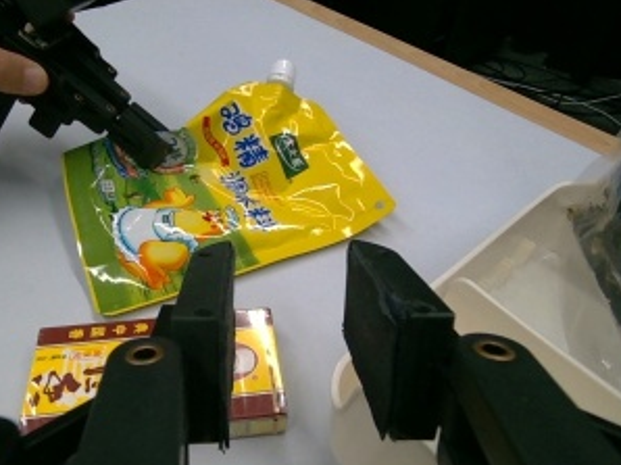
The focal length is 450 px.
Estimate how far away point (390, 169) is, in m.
0.357
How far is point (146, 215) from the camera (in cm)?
28.9
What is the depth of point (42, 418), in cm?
20.0
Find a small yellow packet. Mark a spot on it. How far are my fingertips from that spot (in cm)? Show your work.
Where the fingertips would meet: at (287, 272), depth ≈ 11.2 cm
Small yellow packet: at (263, 184), depth ≈ 32.6 cm
Ahead = object depth - fingertip depth = 32.6 - 11.2 = 21.4 cm
Right of the fingertips ≈ 0.0 cm
Down from the fingertips ≈ -5.1 cm
Distance = √(ahead² + right² + down²) = √(21.4² + 0.0² + (-5.1)²) = 22.0 cm
